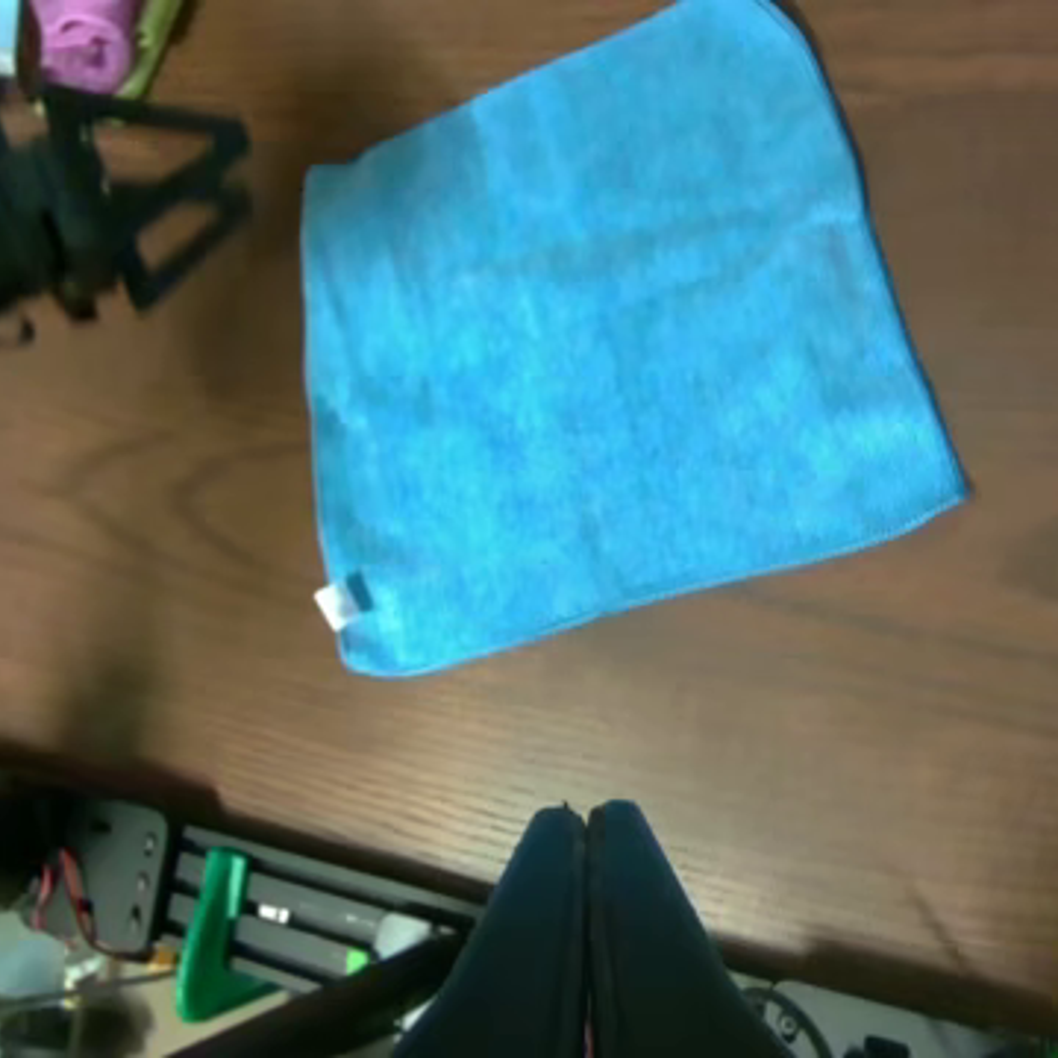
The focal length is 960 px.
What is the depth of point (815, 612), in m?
0.408
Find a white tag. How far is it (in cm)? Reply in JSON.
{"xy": [336, 603], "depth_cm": 48.1}
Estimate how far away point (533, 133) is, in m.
0.501
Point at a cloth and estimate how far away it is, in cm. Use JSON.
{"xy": [624, 407], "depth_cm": 45.4}
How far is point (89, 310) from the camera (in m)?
0.440
